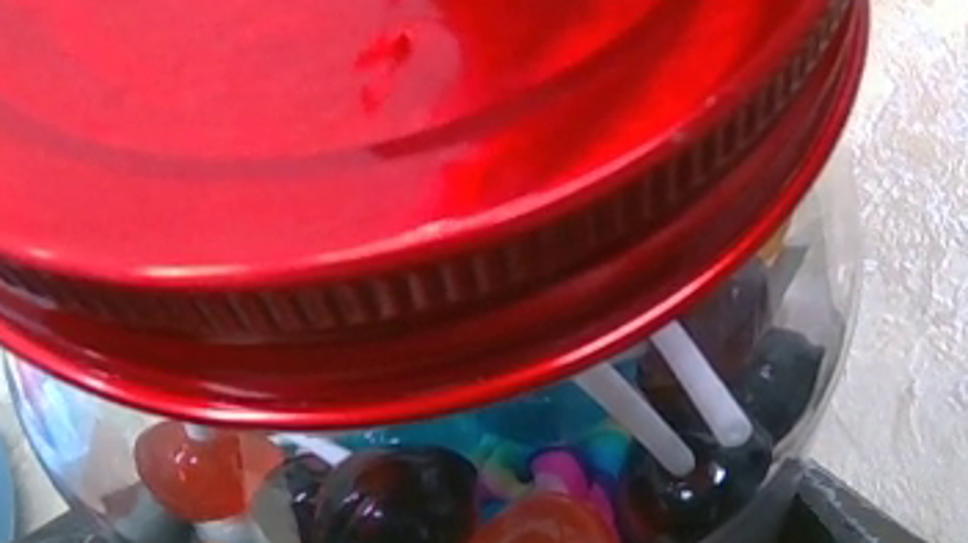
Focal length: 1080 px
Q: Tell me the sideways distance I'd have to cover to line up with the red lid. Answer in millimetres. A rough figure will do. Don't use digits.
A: left by five millimetres
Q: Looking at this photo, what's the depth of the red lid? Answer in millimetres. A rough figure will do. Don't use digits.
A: fifty-seven millimetres
